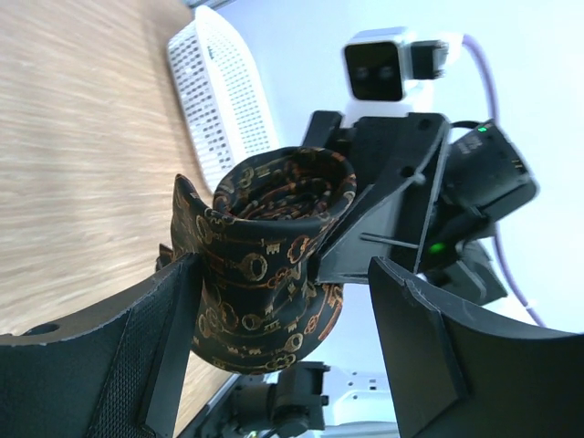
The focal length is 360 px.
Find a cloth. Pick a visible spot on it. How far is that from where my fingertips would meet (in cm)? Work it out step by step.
Where the fingertips would meet: at (284, 265), depth ≈ 14.9 cm
Cloth: at (265, 315), depth ≈ 13.8 cm
Forward = object depth - fingertip depth = 13.8 - 14.9 = -1.1 cm
Right of the fingertips ≈ -0.7 cm
Down from the fingertips ≈ 1.8 cm
Distance = sqrt(forward^2 + right^2 + down^2) = sqrt((-1.1)^2 + (-0.7)^2 + 1.8^2) = 2.2 cm
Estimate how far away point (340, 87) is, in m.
0.759
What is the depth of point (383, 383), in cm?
47.7
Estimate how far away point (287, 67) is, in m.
0.785
